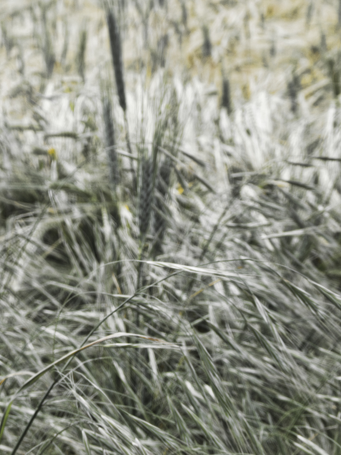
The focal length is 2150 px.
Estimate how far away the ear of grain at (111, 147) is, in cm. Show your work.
Edge pixels: (105, 96), (115, 186)
Real size ≈ 8.5 cm
Size in the image = √((115 − 105)² + (186 − 96)²) = 91 px
Distance = focal length × real size ÷ size in the image = 2150 × 8.5 ÷ 91 = 200.8 cm
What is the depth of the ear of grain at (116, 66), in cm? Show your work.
Edge pixels: (111, 9), (124, 111)
Real size ≈ 10.4 cm
Size in the image = √((124 − 111)² + (111 − 9)²) = 103 px
Distance = focal length × real size ÷ size in the image = 2150 × 10.4 ÷ 103 = 217.1 cm
